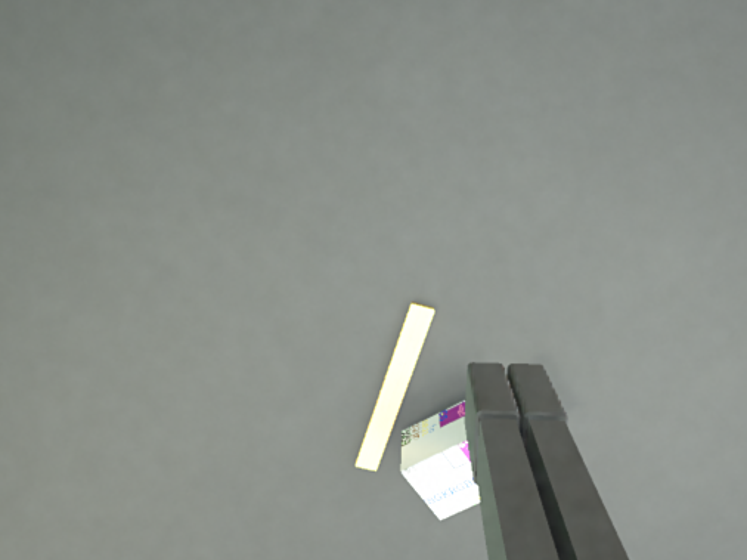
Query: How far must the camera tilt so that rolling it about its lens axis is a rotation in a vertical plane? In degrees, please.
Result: 63
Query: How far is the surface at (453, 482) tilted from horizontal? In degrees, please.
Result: 0
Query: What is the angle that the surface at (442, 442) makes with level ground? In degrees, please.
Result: 89
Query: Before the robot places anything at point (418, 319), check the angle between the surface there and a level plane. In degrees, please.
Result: 0
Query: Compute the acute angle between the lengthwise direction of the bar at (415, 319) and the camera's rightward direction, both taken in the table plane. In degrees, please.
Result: 75
